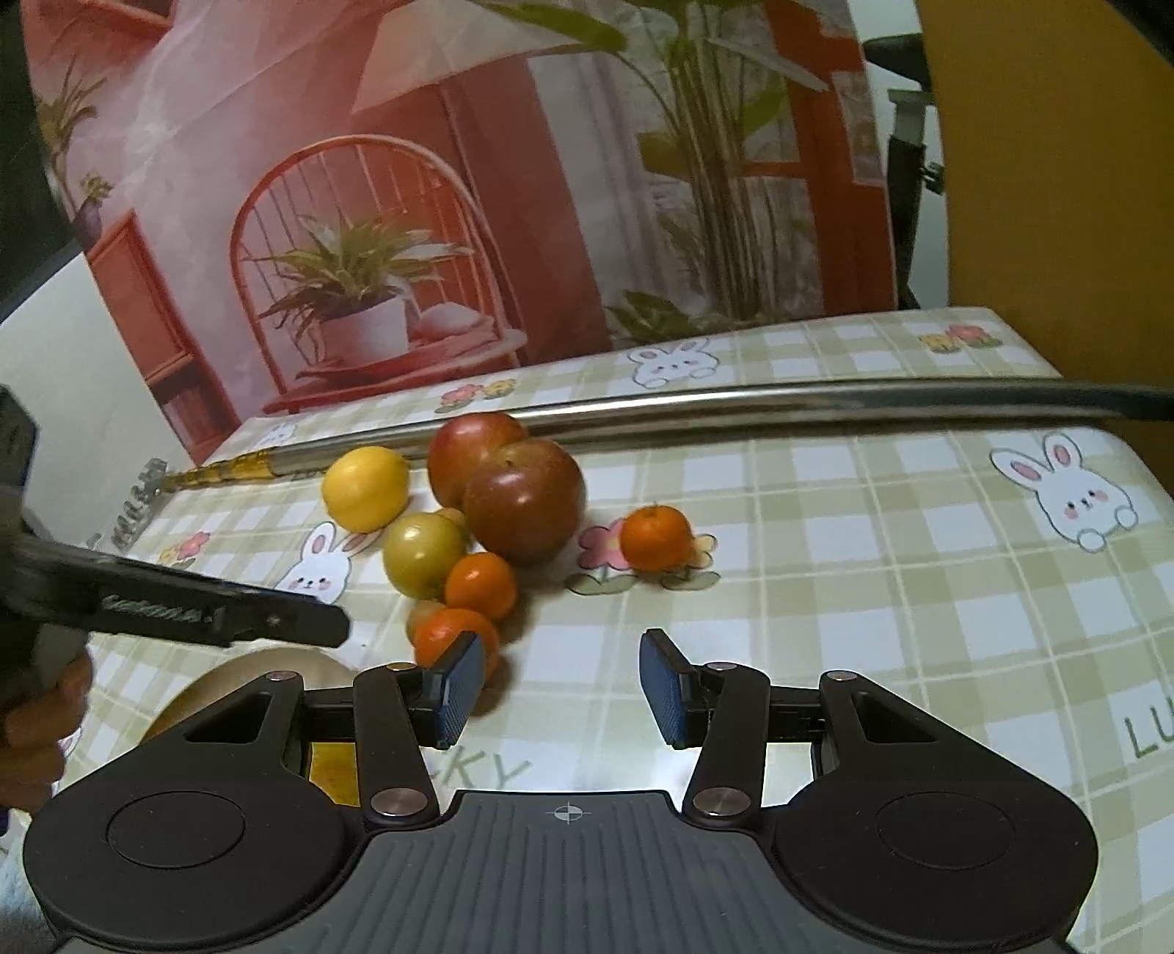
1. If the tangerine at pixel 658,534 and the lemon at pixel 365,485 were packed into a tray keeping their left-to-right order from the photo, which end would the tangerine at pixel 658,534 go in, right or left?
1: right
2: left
1
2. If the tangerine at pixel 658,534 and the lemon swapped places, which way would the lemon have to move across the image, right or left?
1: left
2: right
2
